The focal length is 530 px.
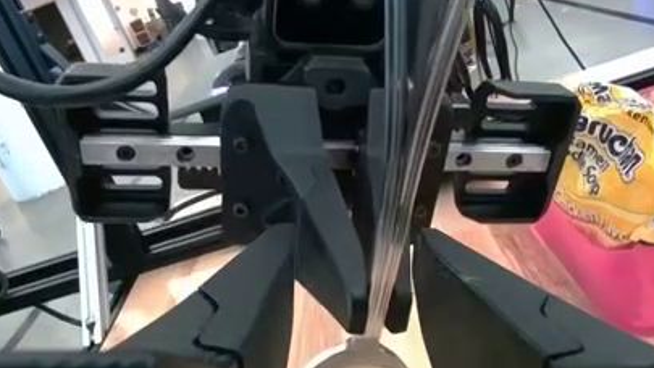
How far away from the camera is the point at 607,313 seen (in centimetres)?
32.2

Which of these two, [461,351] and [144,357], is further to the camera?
[461,351]

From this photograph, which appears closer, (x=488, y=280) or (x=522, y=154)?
(x=488, y=280)

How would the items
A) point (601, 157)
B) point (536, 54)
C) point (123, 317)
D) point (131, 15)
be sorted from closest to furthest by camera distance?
point (601, 157)
point (123, 317)
point (536, 54)
point (131, 15)

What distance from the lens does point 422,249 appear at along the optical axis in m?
0.10

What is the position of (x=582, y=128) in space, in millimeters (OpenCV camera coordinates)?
(150, -33, 313)

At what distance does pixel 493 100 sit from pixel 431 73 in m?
0.12

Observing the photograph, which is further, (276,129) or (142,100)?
(142,100)

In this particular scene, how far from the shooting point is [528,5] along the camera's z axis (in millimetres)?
4491

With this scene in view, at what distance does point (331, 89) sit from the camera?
0.19 metres

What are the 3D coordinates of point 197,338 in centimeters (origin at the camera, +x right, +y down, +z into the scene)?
(-1.5, 1.8, 6.2)

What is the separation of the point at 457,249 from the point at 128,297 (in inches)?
20.69

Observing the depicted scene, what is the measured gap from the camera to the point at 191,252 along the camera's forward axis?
58.4 centimetres

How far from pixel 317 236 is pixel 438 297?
0.159ft

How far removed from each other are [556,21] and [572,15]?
12.0 centimetres

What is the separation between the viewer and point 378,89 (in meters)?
0.17

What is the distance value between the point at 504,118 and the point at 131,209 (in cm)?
14.5

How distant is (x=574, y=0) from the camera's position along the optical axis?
426.2 centimetres

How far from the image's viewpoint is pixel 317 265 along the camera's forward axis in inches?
5.31

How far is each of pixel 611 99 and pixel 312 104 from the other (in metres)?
0.23

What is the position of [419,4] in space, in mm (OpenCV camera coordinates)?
(15, -29, 84)

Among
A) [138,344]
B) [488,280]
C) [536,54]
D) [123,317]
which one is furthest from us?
[536,54]

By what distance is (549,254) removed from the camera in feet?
1.30
